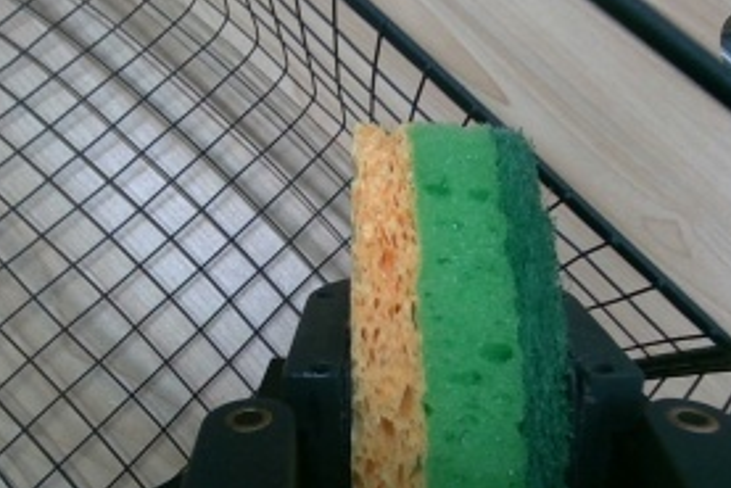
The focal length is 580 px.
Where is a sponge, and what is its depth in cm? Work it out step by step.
Location: (463, 428)
Edges: (354, 364), (563, 364)
Size in pixels = 563 - 354 = 209 px
True size ≈ 2.6 cm
Distance = focal length * true size / size in pixels = 580 * 2.6 / 209 = 7.2 cm
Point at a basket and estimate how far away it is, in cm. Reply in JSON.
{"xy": [93, 162], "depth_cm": 17.6}
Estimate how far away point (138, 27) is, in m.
0.189
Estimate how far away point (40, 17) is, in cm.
18.6
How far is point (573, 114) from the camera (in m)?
0.209
